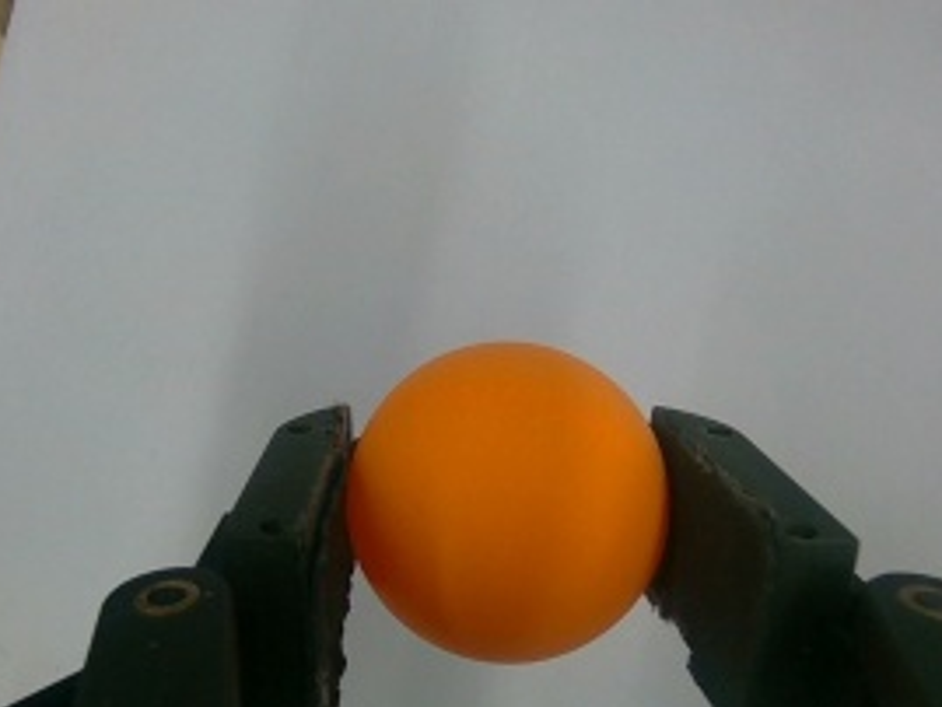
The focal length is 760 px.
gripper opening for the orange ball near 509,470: 36 millimetres
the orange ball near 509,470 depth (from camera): 79 millimetres
